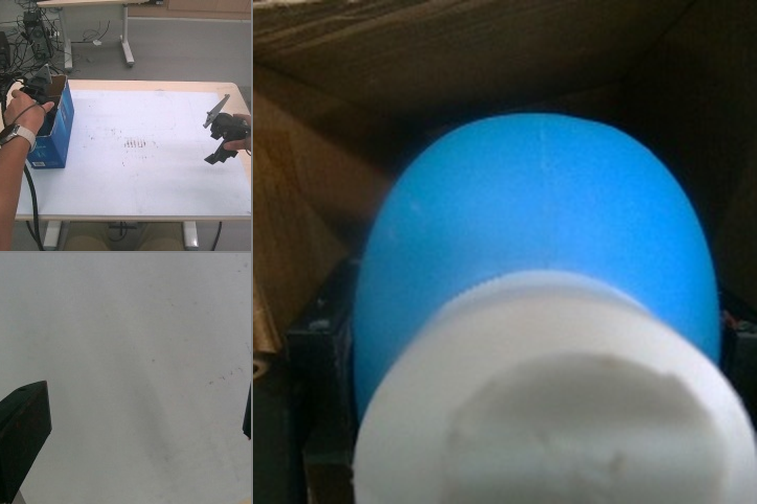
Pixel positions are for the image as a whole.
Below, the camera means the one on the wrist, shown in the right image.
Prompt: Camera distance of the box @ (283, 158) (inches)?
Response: 3.4 inches

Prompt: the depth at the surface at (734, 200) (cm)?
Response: 10.8 centimetres

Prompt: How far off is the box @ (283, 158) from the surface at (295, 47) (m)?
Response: 0.026 metres

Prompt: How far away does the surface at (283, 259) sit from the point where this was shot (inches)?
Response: 2.9 inches

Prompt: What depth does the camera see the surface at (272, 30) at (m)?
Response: 0.068 metres

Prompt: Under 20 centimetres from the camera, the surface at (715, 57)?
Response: Yes

